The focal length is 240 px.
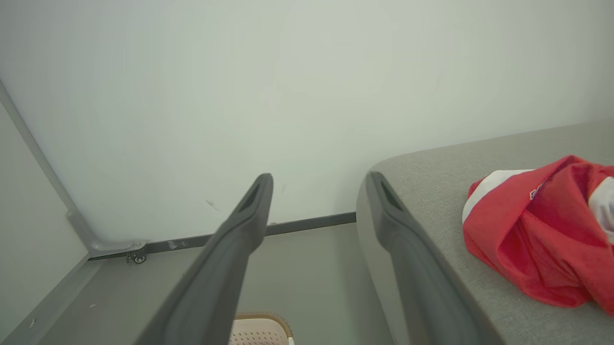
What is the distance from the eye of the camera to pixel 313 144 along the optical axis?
0.786m

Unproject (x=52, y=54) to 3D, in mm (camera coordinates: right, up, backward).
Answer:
(-737, 389, -643)

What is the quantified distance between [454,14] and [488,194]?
1.924 ft

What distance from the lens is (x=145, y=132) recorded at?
0.758m

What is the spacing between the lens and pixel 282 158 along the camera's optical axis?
0.807 meters

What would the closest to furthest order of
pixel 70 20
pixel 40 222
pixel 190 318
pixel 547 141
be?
pixel 190 318
pixel 547 141
pixel 70 20
pixel 40 222

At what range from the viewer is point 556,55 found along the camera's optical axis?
2.130 ft

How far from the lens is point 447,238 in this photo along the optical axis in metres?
0.331

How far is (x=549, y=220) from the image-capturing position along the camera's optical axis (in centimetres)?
22.0

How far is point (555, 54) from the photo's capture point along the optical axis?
64.7 cm

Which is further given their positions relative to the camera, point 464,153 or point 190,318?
point 464,153

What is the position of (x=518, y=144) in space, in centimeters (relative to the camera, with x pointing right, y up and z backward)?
(44.8, 9.5, -49.1)

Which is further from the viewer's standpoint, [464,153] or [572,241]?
[464,153]

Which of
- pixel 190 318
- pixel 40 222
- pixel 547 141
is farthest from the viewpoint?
pixel 40 222

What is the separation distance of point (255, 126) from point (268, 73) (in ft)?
0.532

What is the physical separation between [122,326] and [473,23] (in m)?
1.330

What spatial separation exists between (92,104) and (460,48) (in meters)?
1.101

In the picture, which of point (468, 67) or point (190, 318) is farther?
point (468, 67)

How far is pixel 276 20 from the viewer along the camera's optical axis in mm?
610

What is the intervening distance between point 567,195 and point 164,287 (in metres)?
0.996

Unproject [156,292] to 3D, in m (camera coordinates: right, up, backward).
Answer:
(-0.519, -0.353, -0.800)

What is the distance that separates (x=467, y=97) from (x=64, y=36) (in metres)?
1.165

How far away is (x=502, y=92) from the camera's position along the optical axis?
0.702 m
